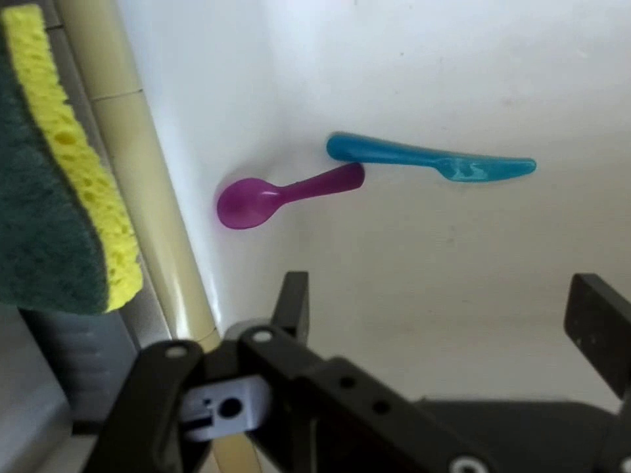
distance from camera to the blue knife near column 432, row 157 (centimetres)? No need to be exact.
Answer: 40cm
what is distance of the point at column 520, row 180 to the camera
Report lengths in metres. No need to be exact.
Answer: 0.39m
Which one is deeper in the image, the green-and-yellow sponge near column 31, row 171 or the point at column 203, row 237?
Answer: The point at column 203, row 237
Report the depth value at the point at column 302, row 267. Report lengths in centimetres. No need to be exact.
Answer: 45cm
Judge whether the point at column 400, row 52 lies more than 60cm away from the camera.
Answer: No
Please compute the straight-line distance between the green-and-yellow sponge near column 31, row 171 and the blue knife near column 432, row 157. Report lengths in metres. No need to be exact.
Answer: 0.30m
